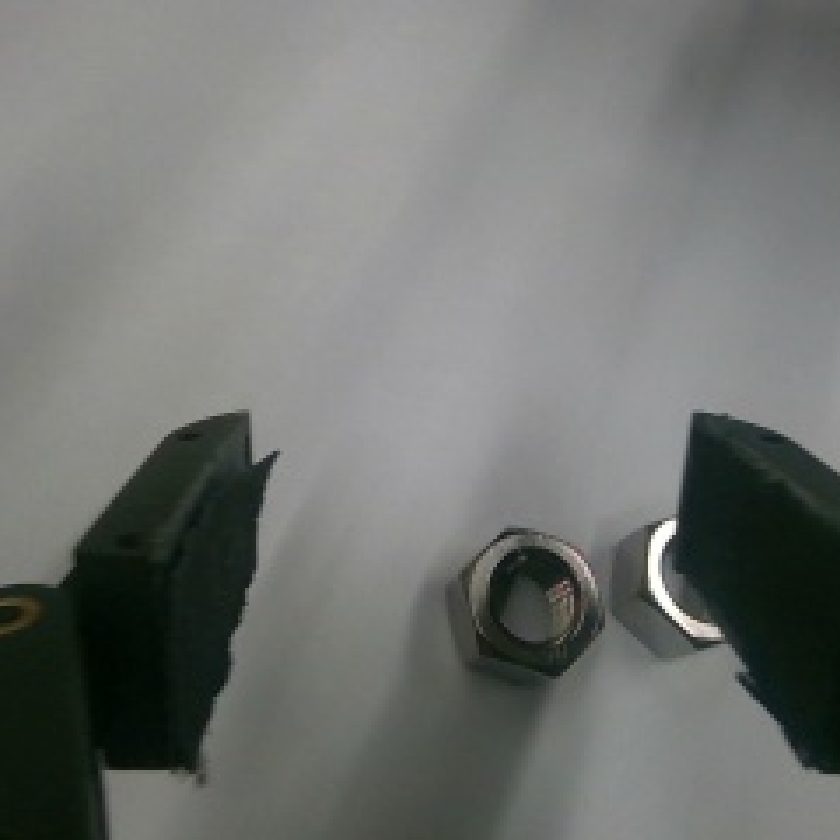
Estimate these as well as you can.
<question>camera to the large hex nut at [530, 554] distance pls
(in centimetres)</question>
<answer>11.7 centimeters</answer>
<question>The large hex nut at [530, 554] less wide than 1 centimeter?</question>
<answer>No</answer>
